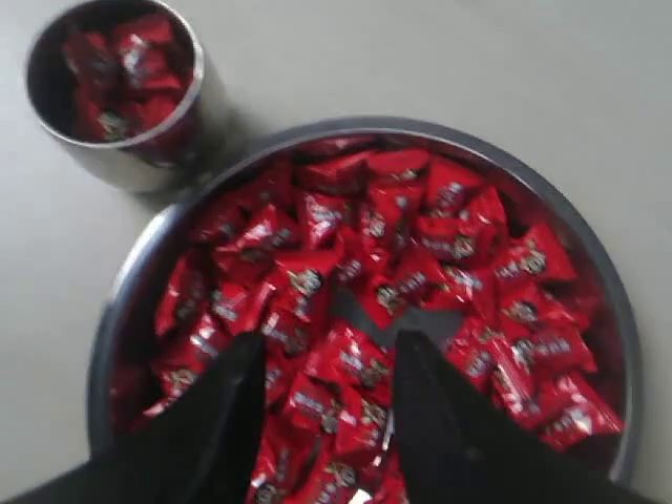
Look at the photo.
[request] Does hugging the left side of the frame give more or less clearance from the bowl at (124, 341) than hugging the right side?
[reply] Less
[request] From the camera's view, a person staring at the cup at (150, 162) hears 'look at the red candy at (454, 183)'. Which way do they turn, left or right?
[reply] Right
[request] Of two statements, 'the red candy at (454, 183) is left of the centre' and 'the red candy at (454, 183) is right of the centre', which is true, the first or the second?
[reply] The second
